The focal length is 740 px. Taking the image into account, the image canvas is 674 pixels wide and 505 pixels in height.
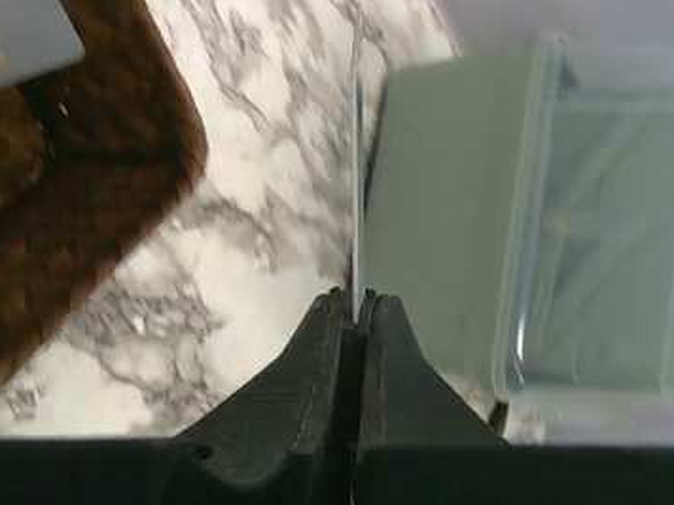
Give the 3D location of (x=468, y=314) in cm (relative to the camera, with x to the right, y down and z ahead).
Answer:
(7.1, 3.4, 39.9)

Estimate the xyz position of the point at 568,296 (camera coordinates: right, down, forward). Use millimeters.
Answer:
(121, 23, 380)

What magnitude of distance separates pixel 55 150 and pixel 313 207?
18.0cm

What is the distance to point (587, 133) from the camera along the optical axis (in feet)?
1.308

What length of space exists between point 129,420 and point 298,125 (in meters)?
0.178

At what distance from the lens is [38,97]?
26.1cm

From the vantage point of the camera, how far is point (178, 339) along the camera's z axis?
13.67 inches

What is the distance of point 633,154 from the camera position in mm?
386

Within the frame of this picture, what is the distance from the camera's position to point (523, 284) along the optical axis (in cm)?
38.9

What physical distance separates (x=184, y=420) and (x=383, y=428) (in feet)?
0.943

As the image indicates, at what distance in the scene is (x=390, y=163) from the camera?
0.467 metres

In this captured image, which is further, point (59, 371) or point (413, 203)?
point (413, 203)

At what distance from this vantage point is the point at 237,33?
363mm

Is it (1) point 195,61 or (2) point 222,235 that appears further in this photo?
(2) point 222,235

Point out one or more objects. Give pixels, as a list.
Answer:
- thin pale credit card (354, 133)

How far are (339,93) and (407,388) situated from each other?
0.367 m

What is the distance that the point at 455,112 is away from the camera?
442 mm

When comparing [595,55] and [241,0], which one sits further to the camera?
[595,55]
